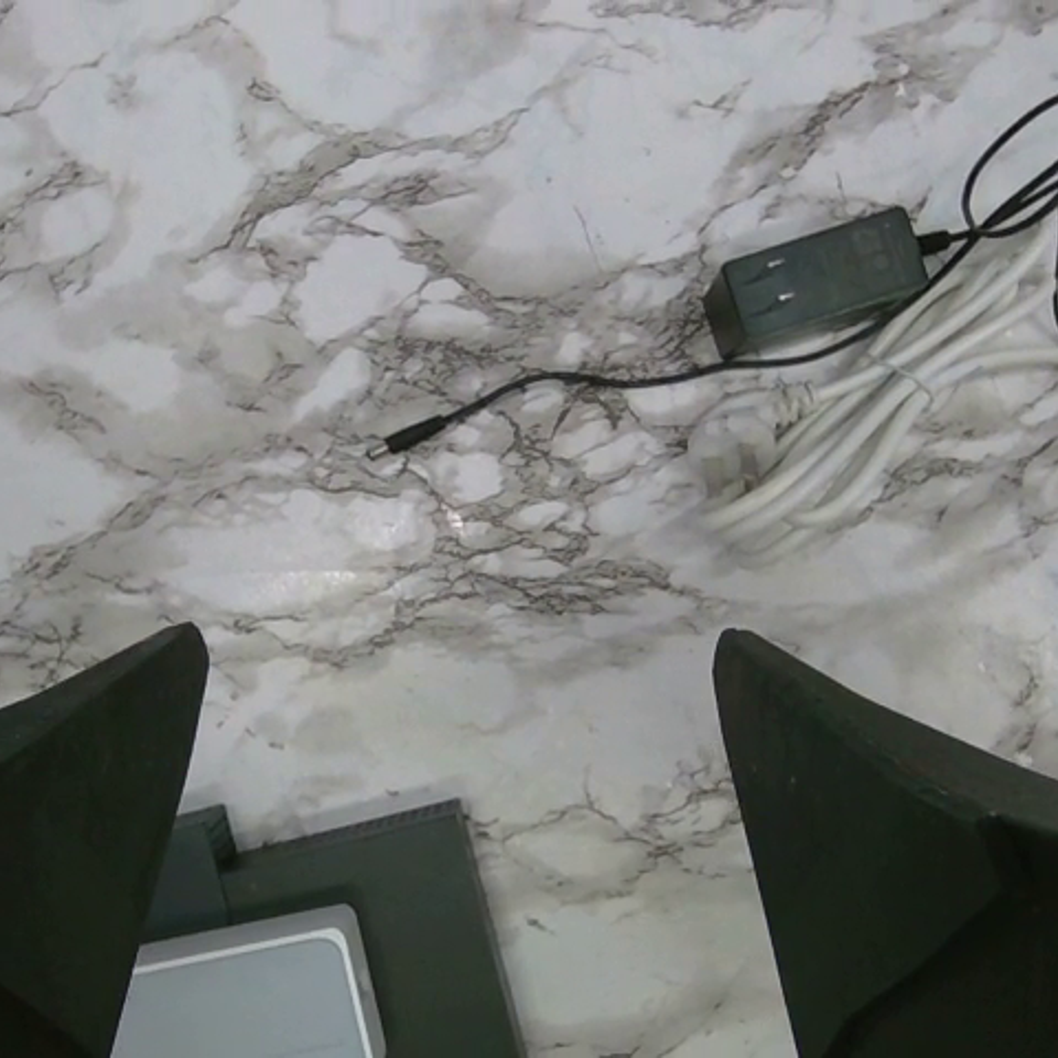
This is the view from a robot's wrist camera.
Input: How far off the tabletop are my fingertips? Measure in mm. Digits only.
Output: 222
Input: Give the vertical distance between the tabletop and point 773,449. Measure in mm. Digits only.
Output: 25
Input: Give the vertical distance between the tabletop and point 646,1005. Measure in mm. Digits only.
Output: 0
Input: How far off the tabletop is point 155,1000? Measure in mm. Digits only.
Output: 48
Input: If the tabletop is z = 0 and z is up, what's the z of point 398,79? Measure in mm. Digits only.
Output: 0
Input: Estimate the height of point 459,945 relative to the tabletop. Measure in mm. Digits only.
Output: 24
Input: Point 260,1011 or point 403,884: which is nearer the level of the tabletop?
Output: point 403,884
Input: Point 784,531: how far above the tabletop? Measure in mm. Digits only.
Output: 37
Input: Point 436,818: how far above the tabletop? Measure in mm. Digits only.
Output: 22
